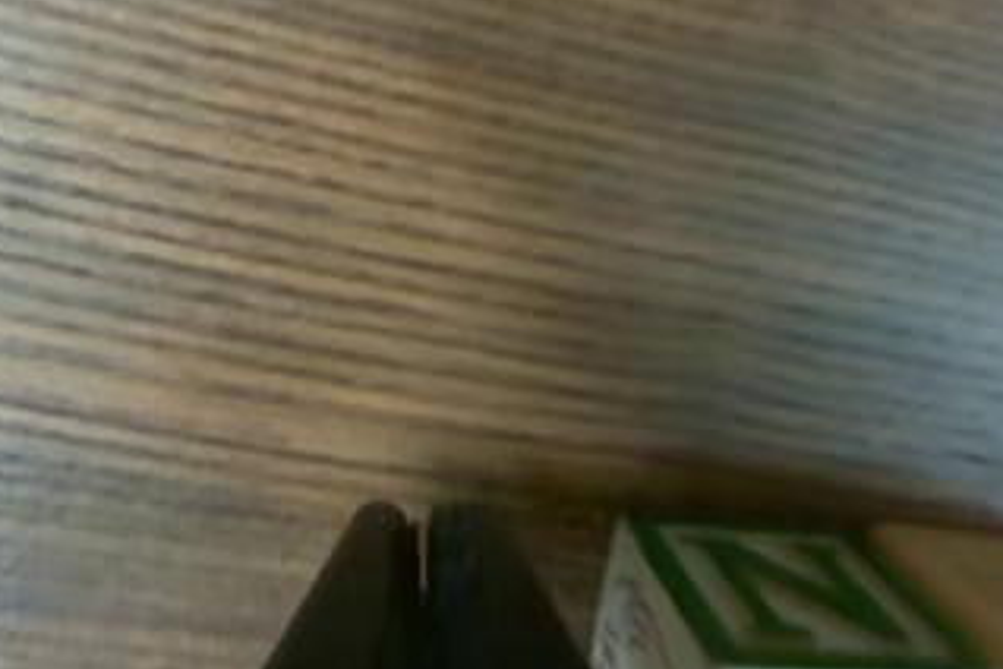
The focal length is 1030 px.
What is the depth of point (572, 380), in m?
0.115
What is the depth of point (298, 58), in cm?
10.6
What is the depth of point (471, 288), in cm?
11.2
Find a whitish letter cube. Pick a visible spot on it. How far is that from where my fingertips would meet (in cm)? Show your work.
Where the fingertips would meet: at (426, 554), depth ≈ 9.5 cm
Whitish letter cube: at (771, 648), depth ≈ 9.5 cm
Ahead = object depth - fingertip depth = 9.5 - 9.5 = 0.0 cm
Right of the fingertips ≈ 3.2 cm
Down from the fingertips ≈ 0.9 cm
Total distance = sqrt(ahead^2 + right^2 + down^2) = sqrt(0.0^2 + 3.2^2 + 0.9^2) = 3.3 cm
